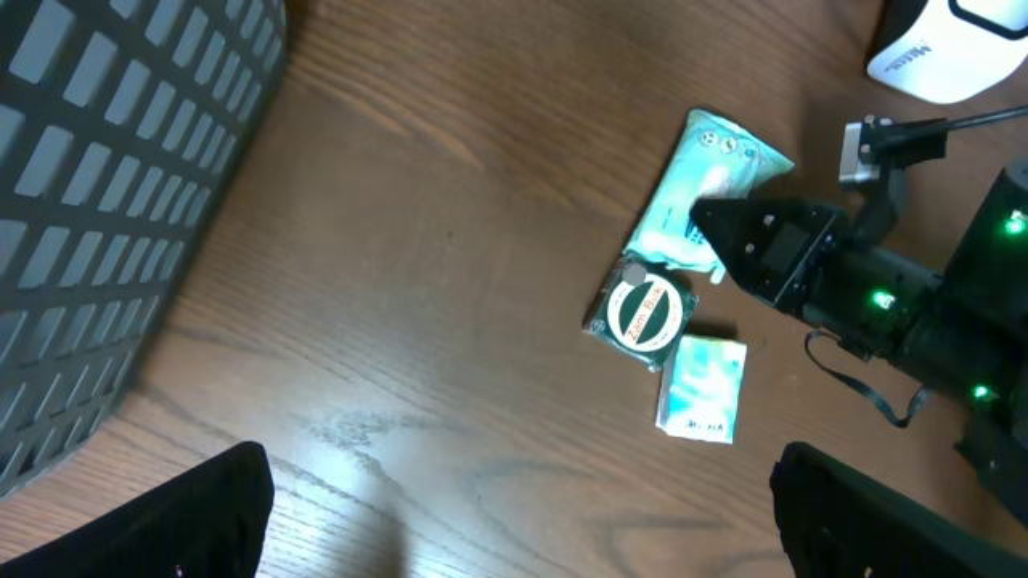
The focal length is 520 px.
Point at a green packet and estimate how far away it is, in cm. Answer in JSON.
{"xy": [697, 407], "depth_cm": 37.7}
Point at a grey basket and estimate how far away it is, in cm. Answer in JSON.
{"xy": [140, 79], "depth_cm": 21.3}
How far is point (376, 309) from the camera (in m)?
0.381
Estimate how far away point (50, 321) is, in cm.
22.5
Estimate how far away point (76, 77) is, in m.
0.179
